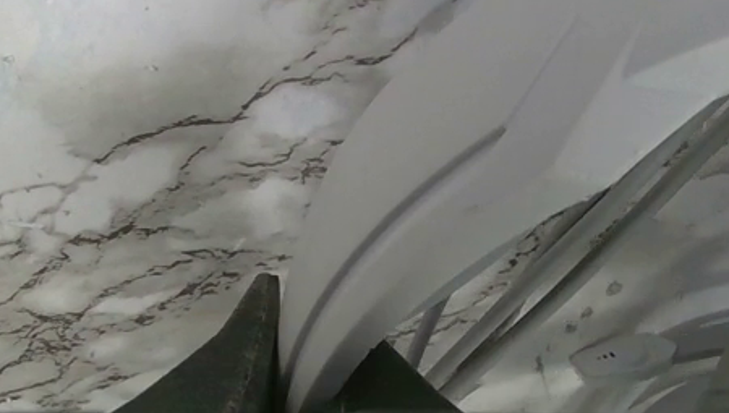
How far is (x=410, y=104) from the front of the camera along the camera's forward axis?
92 mm

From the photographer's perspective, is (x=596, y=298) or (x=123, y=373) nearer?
(x=123, y=373)

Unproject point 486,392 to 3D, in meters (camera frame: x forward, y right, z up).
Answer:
(0.236, 0.041, -0.062)

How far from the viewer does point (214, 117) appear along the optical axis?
0.17 metres

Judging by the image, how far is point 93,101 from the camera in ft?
0.53

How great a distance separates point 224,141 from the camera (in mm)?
175

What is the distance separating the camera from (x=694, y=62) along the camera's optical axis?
0.07 meters

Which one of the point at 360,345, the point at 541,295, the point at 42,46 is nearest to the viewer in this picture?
the point at 360,345

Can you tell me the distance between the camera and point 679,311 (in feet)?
0.82

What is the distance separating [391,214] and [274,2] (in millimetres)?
100

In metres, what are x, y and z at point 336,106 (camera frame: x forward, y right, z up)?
(0.181, -0.007, 0.026)

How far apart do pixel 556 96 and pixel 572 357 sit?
18.5cm

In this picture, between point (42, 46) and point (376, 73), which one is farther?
point (376, 73)

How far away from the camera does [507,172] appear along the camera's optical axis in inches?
2.93

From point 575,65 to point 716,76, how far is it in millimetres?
14

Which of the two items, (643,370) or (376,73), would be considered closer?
(376,73)

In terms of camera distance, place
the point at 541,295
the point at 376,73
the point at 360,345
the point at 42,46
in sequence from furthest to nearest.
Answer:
the point at 541,295 > the point at 376,73 > the point at 42,46 > the point at 360,345

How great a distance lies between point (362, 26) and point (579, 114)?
11.1 cm

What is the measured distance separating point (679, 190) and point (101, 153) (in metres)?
0.17

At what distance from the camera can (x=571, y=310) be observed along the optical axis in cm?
23.3

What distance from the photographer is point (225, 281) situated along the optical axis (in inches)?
7.48

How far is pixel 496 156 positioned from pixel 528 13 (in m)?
0.02

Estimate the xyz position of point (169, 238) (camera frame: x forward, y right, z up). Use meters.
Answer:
(0.180, -0.051, -0.008)
